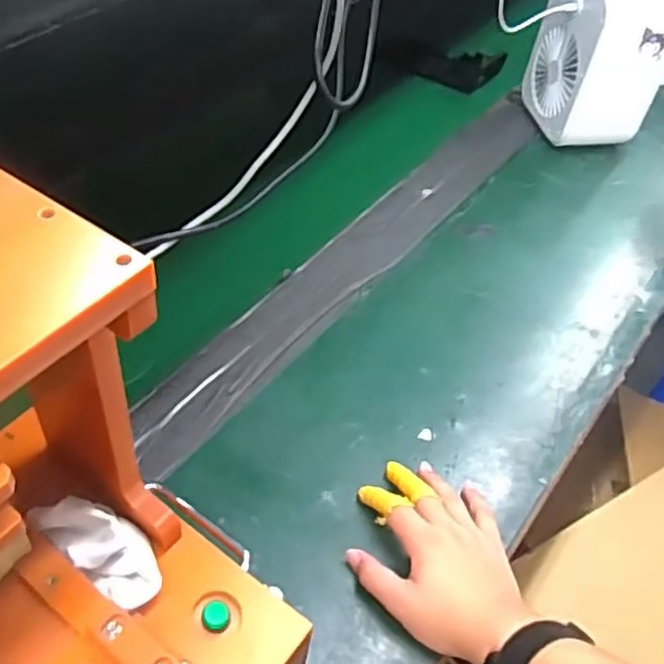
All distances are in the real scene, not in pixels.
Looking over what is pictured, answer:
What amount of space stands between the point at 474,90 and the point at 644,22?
282mm

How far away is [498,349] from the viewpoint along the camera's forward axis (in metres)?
0.757

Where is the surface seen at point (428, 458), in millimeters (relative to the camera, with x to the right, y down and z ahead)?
(83, 114, 662)

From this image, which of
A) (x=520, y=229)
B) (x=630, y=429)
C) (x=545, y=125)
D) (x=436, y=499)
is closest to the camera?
(x=436, y=499)

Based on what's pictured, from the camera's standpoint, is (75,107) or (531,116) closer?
(531,116)

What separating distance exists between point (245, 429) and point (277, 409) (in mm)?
37

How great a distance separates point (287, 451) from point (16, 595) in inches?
11.87

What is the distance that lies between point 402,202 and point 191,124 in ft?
2.620

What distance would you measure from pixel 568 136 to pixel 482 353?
0.418m

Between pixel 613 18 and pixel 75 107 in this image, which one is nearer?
pixel 613 18

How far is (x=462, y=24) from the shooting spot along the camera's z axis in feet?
3.985

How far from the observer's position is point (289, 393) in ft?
2.267

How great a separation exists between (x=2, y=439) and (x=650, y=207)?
2.831 feet

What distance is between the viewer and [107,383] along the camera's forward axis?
0.361m

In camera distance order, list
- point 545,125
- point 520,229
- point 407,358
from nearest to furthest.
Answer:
point 407,358 < point 520,229 < point 545,125

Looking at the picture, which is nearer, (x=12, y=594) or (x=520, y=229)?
(x=12, y=594)

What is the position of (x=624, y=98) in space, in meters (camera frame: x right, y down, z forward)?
(0.367, -0.299, 0.974)

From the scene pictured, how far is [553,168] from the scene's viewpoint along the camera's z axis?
104.8cm

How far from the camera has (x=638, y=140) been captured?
1099mm

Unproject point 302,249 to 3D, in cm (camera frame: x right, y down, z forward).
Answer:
(-4.0, -10.2, 88.6)

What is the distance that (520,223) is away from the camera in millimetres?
915

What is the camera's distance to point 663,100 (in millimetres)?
1138

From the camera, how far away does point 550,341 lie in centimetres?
78.3
